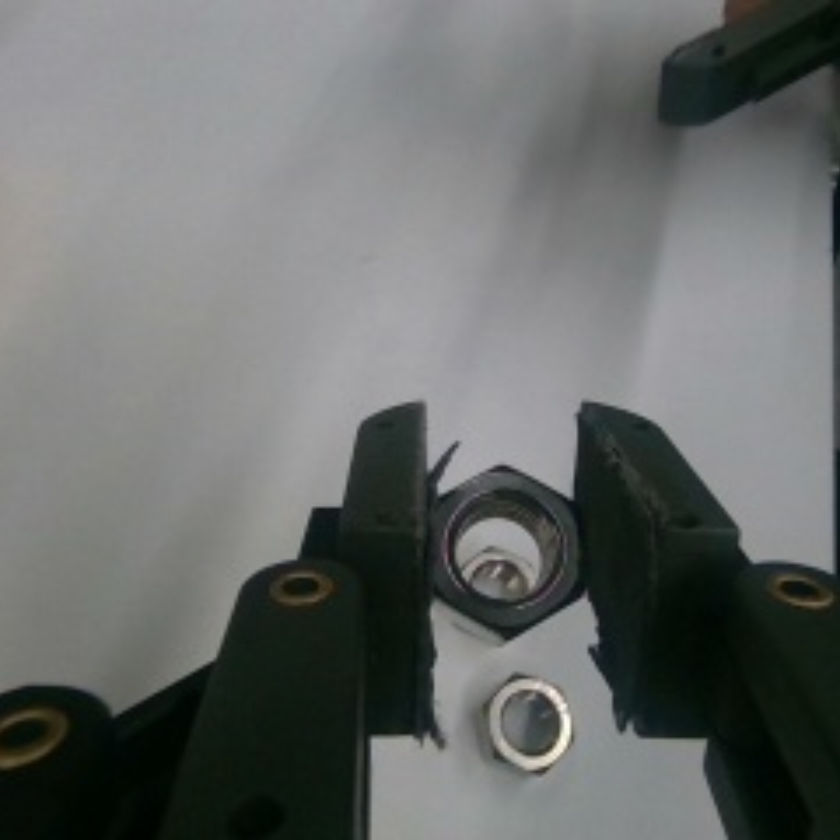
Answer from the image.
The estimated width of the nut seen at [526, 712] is 2 cm.
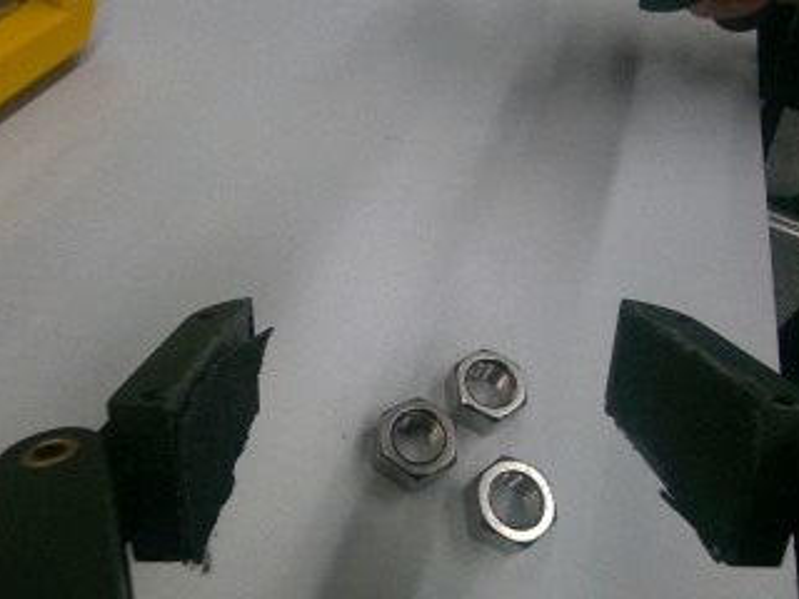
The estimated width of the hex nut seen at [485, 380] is 2 cm.
